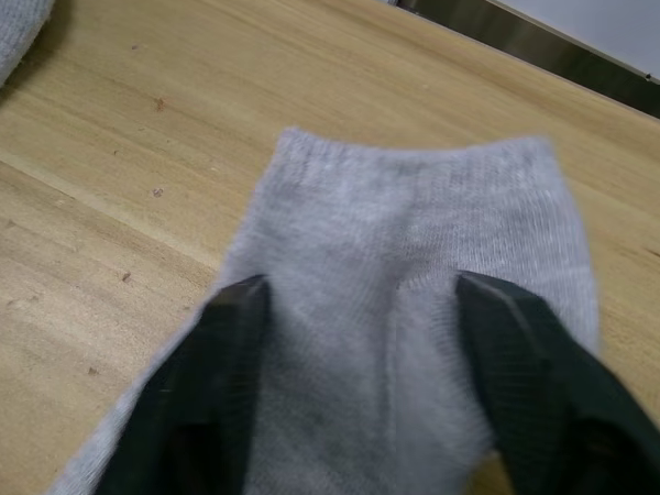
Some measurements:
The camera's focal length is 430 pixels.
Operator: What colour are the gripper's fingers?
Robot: The gripper's fingers are black.
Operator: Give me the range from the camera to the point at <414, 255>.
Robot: 11.2 cm
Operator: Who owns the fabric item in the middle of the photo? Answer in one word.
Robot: Unknown
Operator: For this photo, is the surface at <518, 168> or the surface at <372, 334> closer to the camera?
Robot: the surface at <372, 334>
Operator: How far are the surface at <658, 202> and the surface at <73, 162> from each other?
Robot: 18.0 cm
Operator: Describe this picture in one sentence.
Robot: A piece of grey knitted fabric lies on a wooden surface, with two dark gripper fingers reaching in over it from the bottom of the view.
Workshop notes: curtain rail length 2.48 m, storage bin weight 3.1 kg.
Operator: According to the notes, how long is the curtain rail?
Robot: The curtain rail is 2.48 m long.
